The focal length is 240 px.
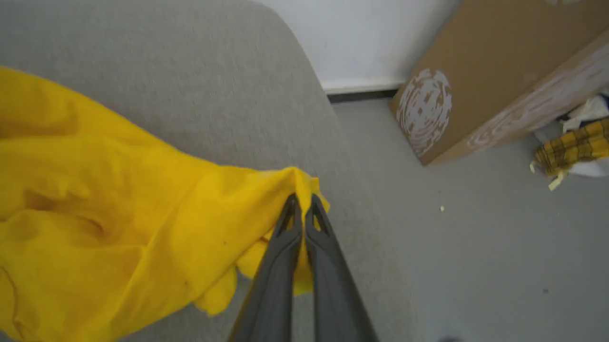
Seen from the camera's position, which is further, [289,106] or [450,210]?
[450,210]

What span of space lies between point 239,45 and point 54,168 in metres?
0.207

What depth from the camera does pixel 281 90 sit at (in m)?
0.244

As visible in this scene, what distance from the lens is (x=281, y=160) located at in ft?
0.654

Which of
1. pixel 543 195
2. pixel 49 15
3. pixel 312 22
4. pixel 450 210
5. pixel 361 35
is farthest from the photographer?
pixel 543 195

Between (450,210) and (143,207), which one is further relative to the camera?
(450,210)

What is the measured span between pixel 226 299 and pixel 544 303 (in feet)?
2.659

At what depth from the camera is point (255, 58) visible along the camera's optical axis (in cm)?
25.9

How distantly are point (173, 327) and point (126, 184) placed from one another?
0.086m

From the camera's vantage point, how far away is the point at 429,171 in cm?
67.4

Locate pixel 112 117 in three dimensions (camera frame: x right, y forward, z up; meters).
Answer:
(-0.124, 0.152, 0.035)

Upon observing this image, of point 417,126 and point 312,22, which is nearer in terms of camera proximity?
point 312,22

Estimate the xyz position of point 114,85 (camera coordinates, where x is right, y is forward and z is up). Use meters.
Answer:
(-0.157, 0.193, 0.071)

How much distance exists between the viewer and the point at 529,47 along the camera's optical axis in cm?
40.3

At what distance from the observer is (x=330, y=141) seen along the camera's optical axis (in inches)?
9.00

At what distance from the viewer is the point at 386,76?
689 millimetres

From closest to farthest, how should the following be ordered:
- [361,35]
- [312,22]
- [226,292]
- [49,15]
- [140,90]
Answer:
[226,292] → [140,90] → [49,15] → [312,22] → [361,35]

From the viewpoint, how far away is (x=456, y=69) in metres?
0.536

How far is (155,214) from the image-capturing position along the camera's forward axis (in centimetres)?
13.7

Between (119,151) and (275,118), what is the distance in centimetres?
12.4

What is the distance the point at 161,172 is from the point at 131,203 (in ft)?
0.082

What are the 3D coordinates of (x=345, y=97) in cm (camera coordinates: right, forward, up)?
(13.3, 71.2, 22.0)

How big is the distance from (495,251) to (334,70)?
0.626m
